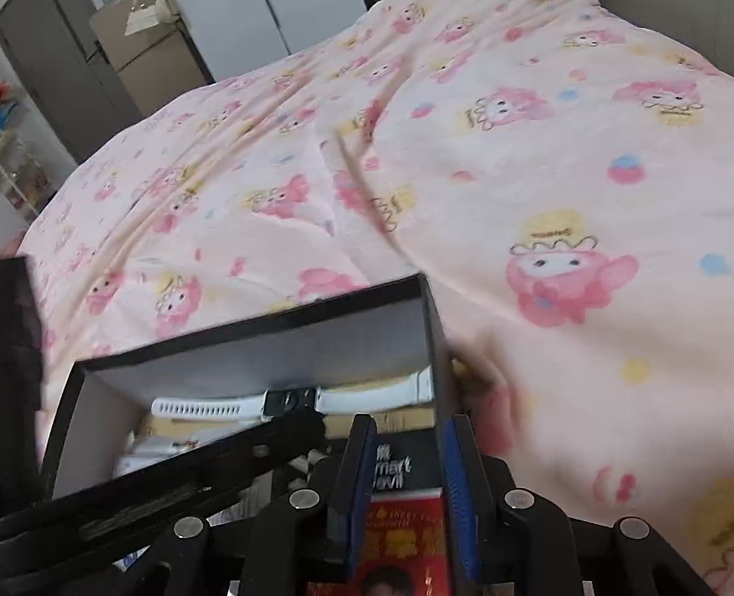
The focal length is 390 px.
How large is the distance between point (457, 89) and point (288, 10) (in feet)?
4.708

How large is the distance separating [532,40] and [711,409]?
0.485m

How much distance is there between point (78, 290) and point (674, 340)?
28.19 inches

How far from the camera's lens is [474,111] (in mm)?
355

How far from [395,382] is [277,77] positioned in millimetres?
776

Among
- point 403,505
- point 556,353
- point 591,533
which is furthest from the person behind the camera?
point 556,353

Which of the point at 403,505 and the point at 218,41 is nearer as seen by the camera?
the point at 403,505

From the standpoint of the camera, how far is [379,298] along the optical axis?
194 millimetres

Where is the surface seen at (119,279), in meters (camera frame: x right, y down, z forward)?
(-0.368, -0.034, 0.486)

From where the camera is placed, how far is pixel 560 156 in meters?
0.264

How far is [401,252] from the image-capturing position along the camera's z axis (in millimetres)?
305

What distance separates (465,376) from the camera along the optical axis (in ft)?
0.738

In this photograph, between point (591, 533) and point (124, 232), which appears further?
point (124, 232)

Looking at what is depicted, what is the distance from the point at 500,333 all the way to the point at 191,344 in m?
0.196

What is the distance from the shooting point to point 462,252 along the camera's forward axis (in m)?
0.275

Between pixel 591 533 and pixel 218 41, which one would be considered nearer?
pixel 591 533

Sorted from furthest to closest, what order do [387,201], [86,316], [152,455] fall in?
[86,316], [387,201], [152,455]

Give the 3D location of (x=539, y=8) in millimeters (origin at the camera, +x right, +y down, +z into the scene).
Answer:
(272, -508, 474)

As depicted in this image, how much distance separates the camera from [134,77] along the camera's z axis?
147.2cm

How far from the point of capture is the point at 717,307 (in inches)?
5.20

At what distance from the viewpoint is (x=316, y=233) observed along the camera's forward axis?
0.373 m

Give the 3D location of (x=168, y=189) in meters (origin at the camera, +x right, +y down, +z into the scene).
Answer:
(-0.347, -0.190, 0.587)

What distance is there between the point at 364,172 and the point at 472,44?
0.966ft
